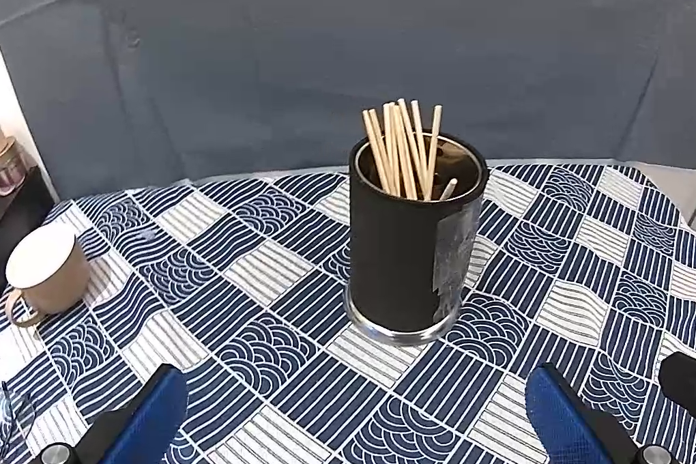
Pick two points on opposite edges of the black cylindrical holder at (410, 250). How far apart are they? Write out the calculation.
True size ≈ 9.7 cm
Edges: (351, 237), (473, 240)
Size in pixels = √((473 − 351)² + (240 − 237)²) = 122 px
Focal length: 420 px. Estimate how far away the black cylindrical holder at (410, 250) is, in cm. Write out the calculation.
Distance = focal length × true size / size in pixels = 420 × 9.7 / 122 = 33.4 cm
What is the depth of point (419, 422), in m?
0.326
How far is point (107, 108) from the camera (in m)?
0.466
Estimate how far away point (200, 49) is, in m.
0.433
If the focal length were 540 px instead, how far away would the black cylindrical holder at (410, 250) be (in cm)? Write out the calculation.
Distance = focal length × true size / size in pixels = 540 × 9.7 / 122 = 42.9 cm
